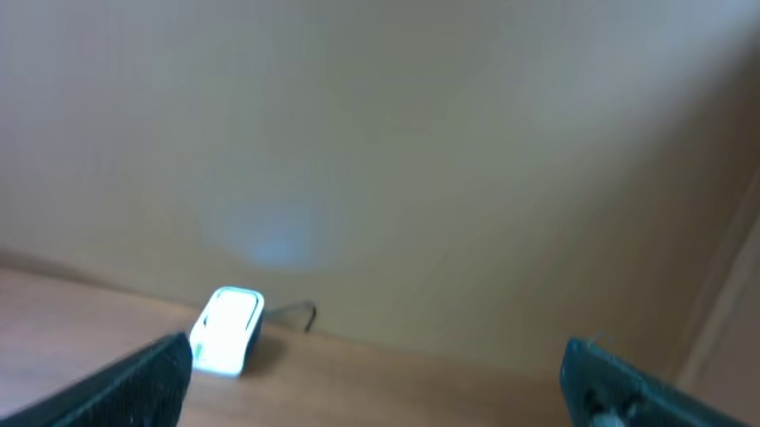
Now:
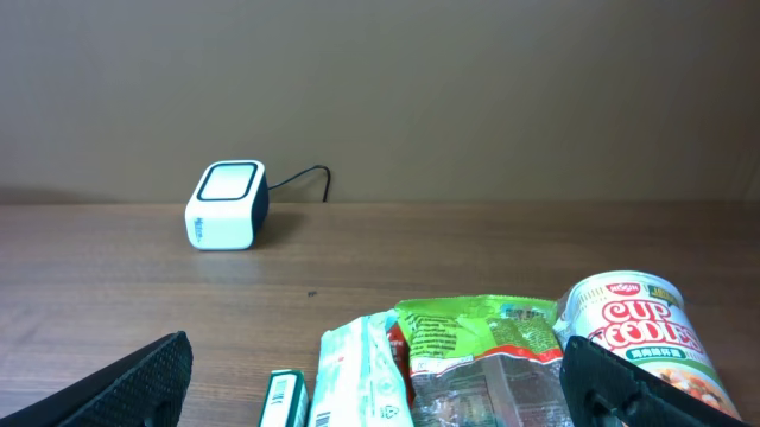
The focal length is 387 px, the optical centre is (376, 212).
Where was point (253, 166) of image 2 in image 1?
[255, 299]
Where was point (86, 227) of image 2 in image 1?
[94, 316]
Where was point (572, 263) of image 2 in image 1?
out of view
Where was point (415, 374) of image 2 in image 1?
out of view
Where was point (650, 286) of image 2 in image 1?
out of view
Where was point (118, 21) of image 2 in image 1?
[175, 160]
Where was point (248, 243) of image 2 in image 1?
[237, 373]
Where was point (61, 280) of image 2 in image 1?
[70, 380]
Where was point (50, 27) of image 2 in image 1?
[119, 151]
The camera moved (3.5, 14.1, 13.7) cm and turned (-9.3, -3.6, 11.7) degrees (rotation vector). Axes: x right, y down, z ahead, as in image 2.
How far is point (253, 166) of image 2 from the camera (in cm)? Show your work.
In image 1: (255, 299)
Lens distortion: small
Corrected for the turn = (255, 299) rotated by (9.3, 3.6, -11.7) degrees = (297, 253)
Disparity in y = 253 - 166 = 87 px
Pixels from centre = 253 - 212 = 41 px
Depth = (focal length · move down - pixels from centre · move ahead) / disparity = (387 · 14.1 - 41 · 13.7) / 87 = (5456.7 - 561.7) / 87 = 4895 / 87 = 56.3 cm
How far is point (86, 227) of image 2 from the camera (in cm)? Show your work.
In image 1: (94, 316)
Lens distortion: small
Corrected for the turn = (94, 316) rotated by (9.3, 3.6, -11.7) degrees = (158, 296)
Disparity in x = 158 - 86 = 72 px
Pixels from centre = 158 - 376 = -218 px
Depth = (focal length · move right - pixels from centre · move ahead) / disparity = (387 · 3.5 - (-218) · 13.7) / 72 = (1354.5 - (-2986.6)) / 72 = 4341.1 / 72 = 60.3 cm
